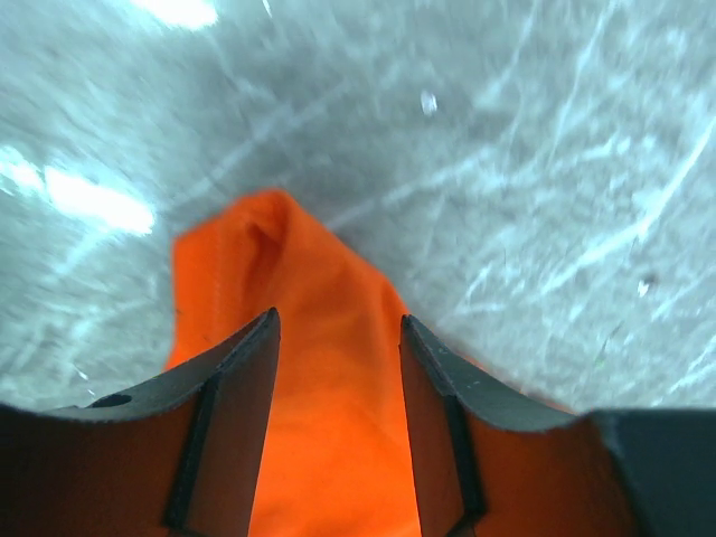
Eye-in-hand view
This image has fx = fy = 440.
[request] Determine how far the end effector tips are from the orange cloth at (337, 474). Answer in cm. A rough figure will do.
[reply] I estimate 12 centimetres.
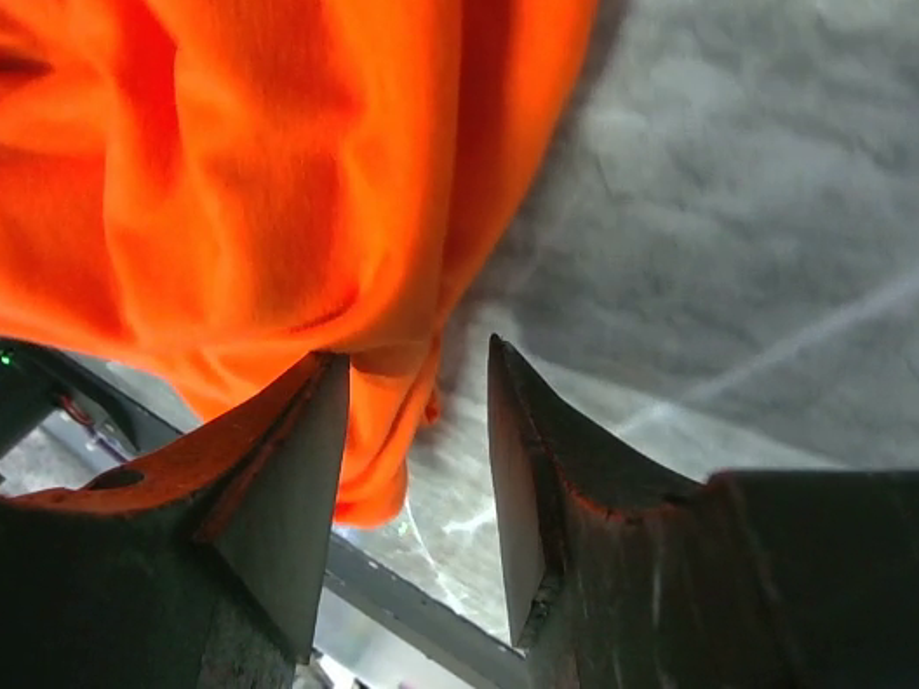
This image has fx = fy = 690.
[request] Determine how far the end effector tips are from the orange cloth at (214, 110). Answer in cm. A rough figure will do.
[reply] I estimate 7 centimetres.
